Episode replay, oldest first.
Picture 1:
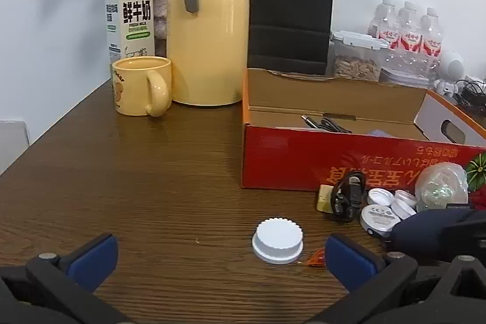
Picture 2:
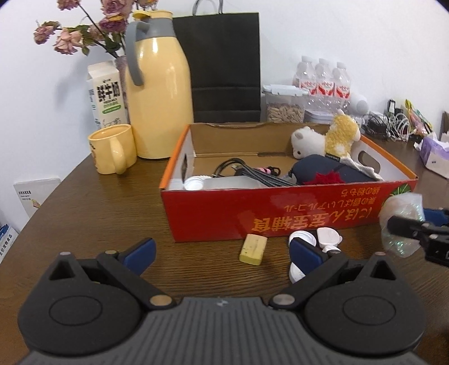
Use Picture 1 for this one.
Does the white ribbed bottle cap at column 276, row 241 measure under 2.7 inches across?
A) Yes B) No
A)
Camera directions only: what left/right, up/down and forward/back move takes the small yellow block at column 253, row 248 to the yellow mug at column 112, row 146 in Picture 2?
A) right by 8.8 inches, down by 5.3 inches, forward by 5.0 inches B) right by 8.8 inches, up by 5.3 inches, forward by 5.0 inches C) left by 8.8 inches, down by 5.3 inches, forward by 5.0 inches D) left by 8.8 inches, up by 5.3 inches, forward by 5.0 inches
D)
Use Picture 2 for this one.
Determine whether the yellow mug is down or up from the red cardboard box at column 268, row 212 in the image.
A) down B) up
B)
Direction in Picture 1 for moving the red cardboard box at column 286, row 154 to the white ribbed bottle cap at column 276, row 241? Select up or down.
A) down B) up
A)
